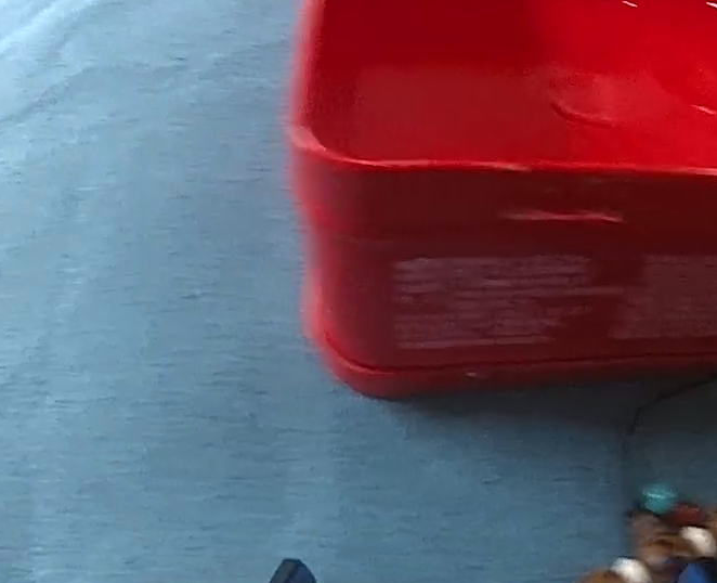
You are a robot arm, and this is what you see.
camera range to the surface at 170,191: 17.7 cm
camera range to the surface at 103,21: 23.9 cm
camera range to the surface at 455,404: 13.6 cm
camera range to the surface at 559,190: 9.1 cm
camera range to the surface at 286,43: 21.5 cm
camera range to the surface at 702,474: 12.3 cm
